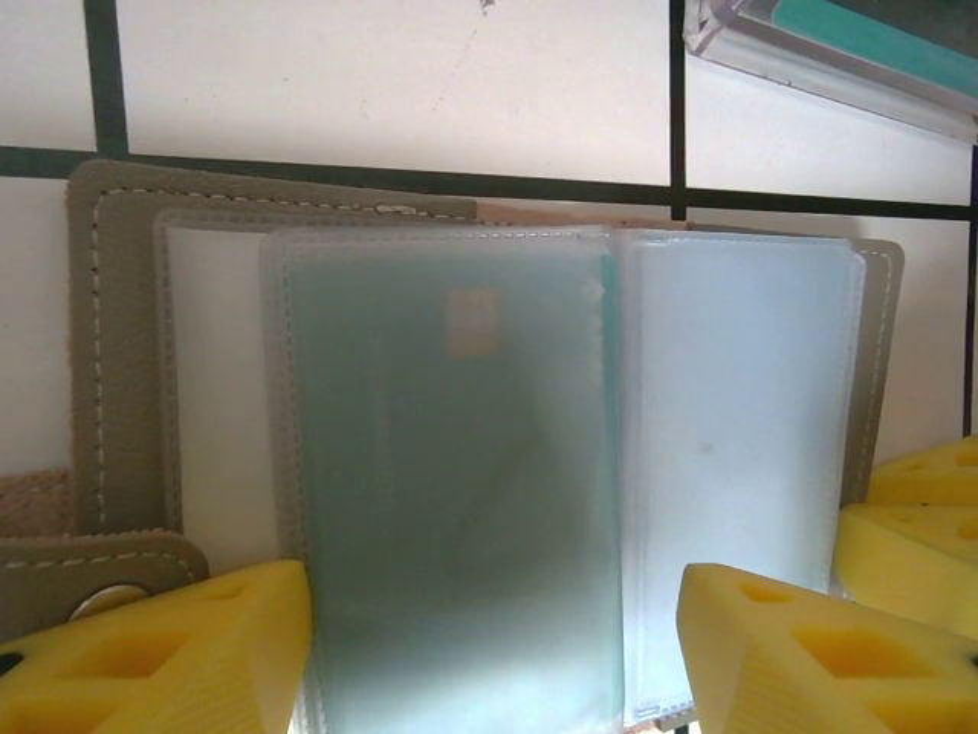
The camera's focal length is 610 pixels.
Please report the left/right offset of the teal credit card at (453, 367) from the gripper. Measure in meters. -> 0.007 m left
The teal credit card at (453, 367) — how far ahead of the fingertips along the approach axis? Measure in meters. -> 0.014 m
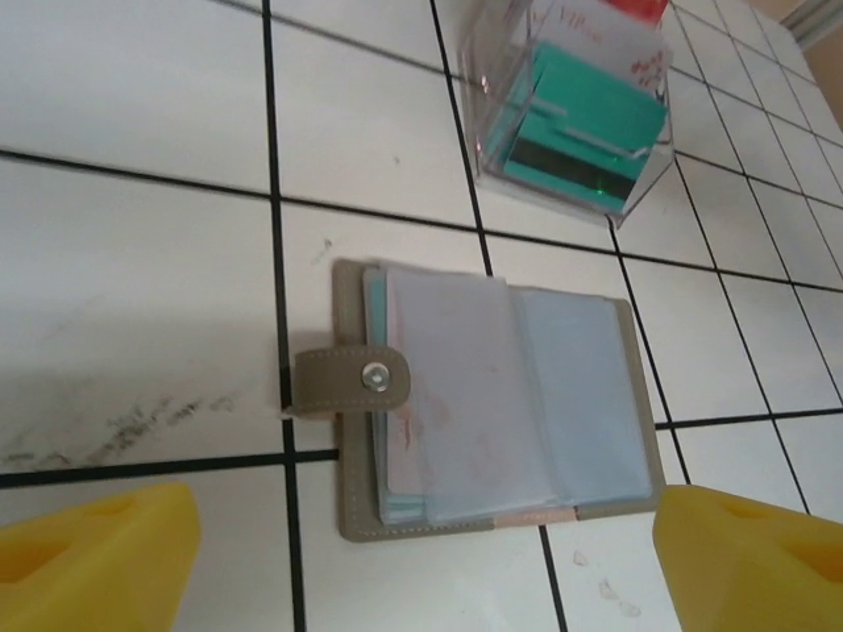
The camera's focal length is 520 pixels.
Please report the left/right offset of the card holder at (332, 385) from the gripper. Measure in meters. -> 0.029 m left
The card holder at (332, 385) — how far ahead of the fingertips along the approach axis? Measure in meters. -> 0.071 m
